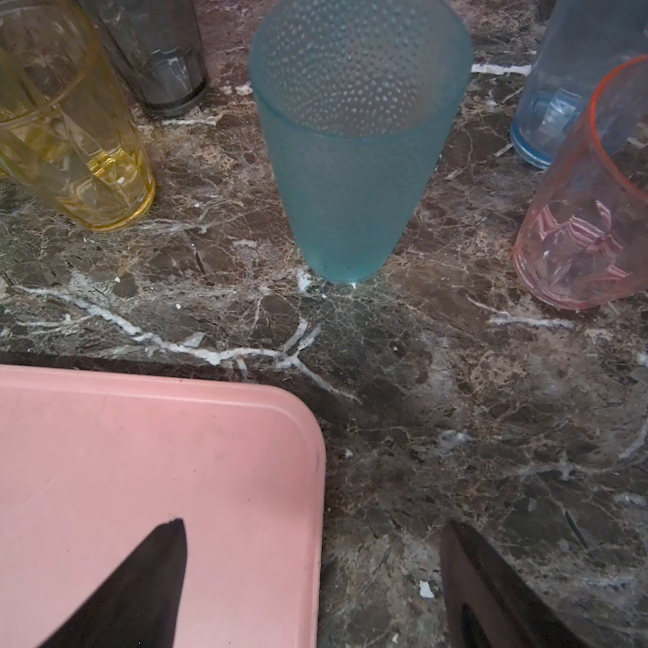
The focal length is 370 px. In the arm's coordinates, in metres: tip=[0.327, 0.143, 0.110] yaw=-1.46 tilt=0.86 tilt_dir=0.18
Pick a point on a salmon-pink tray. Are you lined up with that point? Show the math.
Salmon-pink tray: pixel (20, 477)
Going straight down, the gripper lands at: (319, 521)
Gap right in the image ≈ -0.163 m
Gap up in the image ≈ 0.020 m
Image right, in the arm's axes = (cos(yaw), sin(yaw)) = (cos(-1.46), sin(-1.46)) = (0.111, -0.994)
Image up, in the arm's axes = (-sin(yaw), cos(yaw)) = (0.994, 0.111)
Move = gap right * image right + gap up * image up = -0.163 * (0.111, -0.994) + 0.020 * (0.994, 0.111) = (0.002, 0.164) m
New position = tip + move = (0.327, 0.143) + (0.002, 0.164) = (0.329, 0.307) m
Length of the move = sqrt(0.002^2 + 0.164^2) = 0.164 m
Lined up (within 0.02 m)? 0.164 >= 0.02, so no
